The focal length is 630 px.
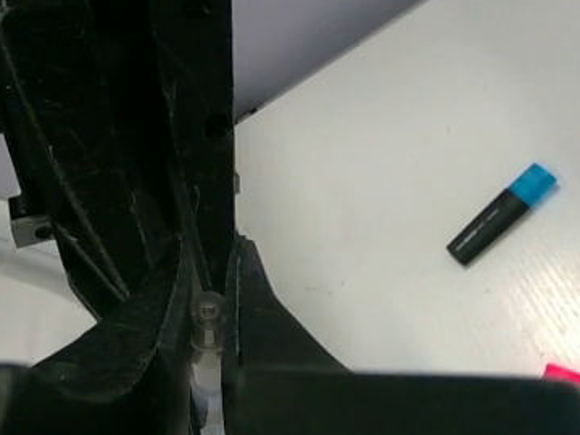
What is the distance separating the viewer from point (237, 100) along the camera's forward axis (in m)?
0.822

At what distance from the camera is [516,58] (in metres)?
0.626

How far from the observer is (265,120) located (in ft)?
2.510

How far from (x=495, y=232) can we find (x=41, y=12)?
1.543 ft

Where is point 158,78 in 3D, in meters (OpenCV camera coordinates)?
(-0.034, -0.036, 0.159)

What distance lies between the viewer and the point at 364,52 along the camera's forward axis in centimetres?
73.3

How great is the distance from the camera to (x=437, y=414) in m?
0.034

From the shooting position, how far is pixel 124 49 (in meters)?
0.162

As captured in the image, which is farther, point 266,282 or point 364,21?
point 364,21

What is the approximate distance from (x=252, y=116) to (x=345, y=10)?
0.565 feet

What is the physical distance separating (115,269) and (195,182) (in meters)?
0.031

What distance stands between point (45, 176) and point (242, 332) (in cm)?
11.4

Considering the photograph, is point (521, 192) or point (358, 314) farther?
point (358, 314)

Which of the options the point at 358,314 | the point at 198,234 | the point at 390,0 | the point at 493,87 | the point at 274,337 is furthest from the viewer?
the point at 390,0

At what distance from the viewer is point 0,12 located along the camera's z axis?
0.460ft

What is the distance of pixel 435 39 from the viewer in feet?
2.260

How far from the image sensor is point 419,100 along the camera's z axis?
66.1cm

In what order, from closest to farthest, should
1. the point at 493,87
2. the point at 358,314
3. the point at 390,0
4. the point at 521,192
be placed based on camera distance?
the point at 521,192 < the point at 358,314 < the point at 493,87 < the point at 390,0

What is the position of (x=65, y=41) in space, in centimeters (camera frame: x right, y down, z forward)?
(-5.4, -4.3, 14.7)

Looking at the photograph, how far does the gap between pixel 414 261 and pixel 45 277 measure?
320 mm

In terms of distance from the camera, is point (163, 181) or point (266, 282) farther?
point (163, 181)

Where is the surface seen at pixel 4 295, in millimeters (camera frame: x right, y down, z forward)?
(-397, 109, 858)
